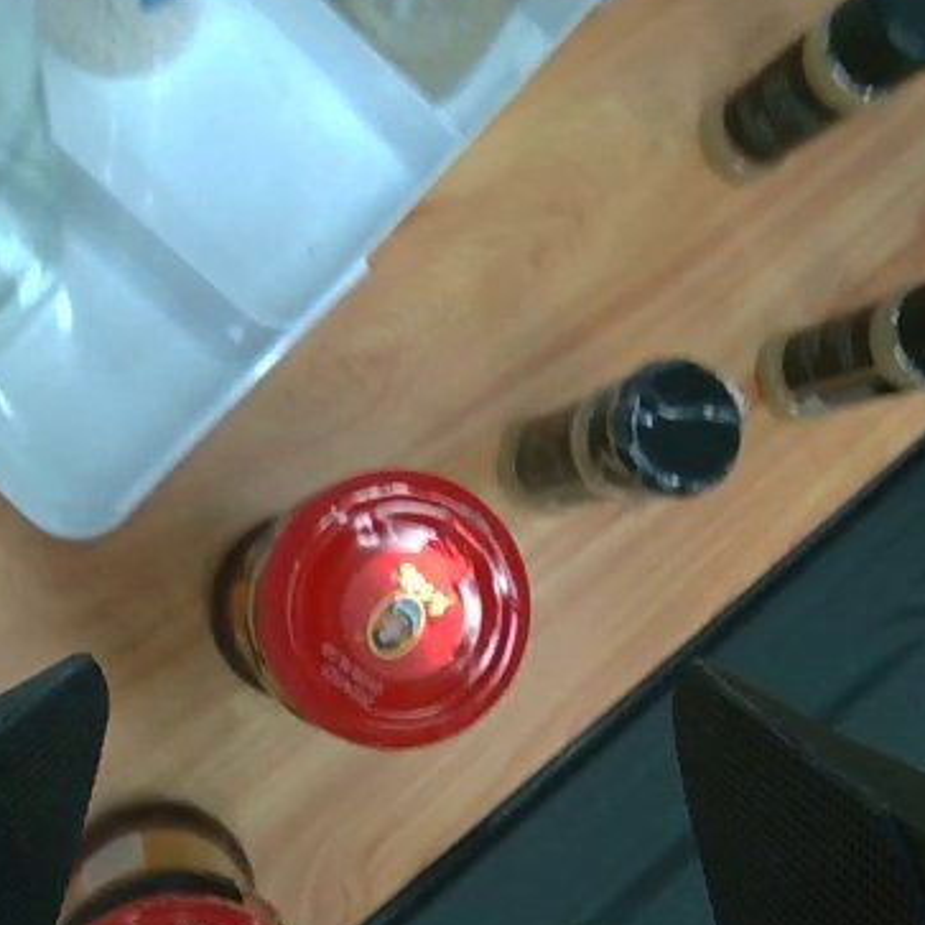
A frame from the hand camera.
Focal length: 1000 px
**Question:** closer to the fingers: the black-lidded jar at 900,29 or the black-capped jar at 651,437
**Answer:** The black-capped jar.

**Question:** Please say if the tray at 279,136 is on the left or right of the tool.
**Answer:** Left.

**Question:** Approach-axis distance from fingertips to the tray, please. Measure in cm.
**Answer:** ~26.7 cm.

